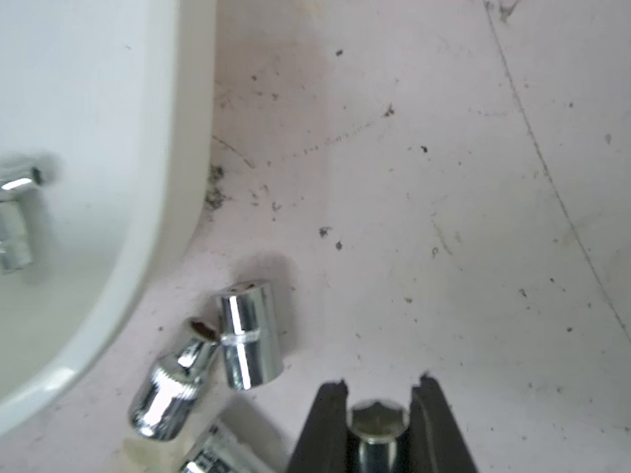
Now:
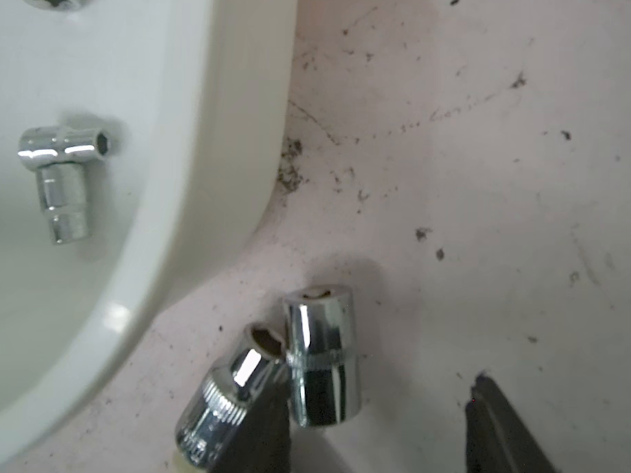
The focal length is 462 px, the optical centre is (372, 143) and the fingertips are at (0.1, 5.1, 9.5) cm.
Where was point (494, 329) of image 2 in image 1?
[381, 296]
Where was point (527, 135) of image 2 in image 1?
[397, 151]
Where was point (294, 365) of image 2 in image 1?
[228, 344]
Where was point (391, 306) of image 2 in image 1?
[303, 289]
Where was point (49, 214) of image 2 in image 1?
out of view
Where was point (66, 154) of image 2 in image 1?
[6, 191]
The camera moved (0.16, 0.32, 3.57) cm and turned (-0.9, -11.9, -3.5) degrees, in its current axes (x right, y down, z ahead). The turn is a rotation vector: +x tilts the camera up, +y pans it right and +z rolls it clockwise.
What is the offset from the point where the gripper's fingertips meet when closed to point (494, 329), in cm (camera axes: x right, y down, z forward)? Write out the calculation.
Match in image 1: (381, 296)
Lens distortion: small
Without the rotation = (381, 296) rotated by (0.9, 11.9, 3.5) degrees = (469, 295)
Parallax in y = 295 - 329 = -34 px
Pixels from centre = 295 - 143 = 152 px
Depth = (focal length * move down - pixels from centre * move ahead) / parallax = (462 * 0.32 - 152 * 3.57) / (-34) = (147.84 - 542.64) / (-34) = -394.8 / (-34) = 11.6 cm
Right of the camera ≈ 3.1 cm
Down from the camera ≈ 4.4 cm
From the fingertips = (right, down, depth) - fingertips = (3.1, 4.4, 11.6) - (0.1, 5.1, 9.5) = (3.0, -0.7, 2.1) cm
Is that point where the fingertips would close? no
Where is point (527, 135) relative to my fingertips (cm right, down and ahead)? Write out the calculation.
Match in image 1: (397, 151)
Lens distortion: small
Without the rotation = (397, 151) rotated by (0.9, 11.9, 3.5) degrees = (495, 148)
Parallax in x = 495 - 527 = -32 px
Pixels from centre = 495 - 372 = 123 px
Depth = (focal length * move right - pixels from centre * move ahead) / parallax = (462 * 0.16 - 123 * 3.57) / (-32) = (73.92 - 439.11) / (-32) = -365.19 / (-32) = 11.4 cm
Right of the camera = (x - centre x) * depth / focal length = (527 - 372) * 11.4 / 462 = 3.8 cm
Down from the camera = (y - centre y) * depth / focal length = (135 - 143) * 11.4 / 462 = -0.2 cm
From the fingertips = (right, down, depth) - fingertips = (3.8, -0.2, 11.4) - (0.1, 5.1, 9.5) = (3.7, -5.3, 1.9) cm
Is that point where the fingertips would close? no
